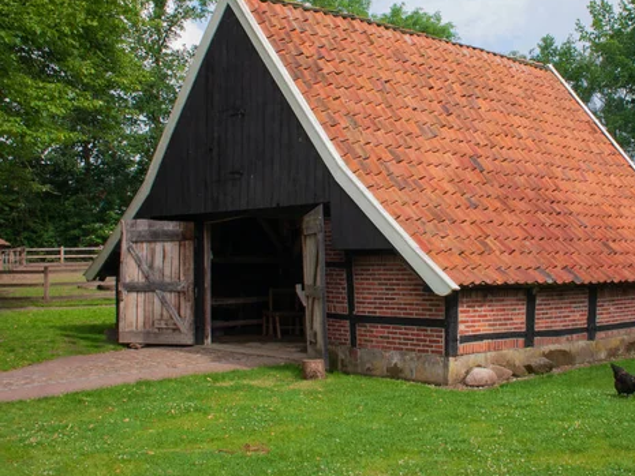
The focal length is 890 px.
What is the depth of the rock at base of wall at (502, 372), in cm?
1258.6
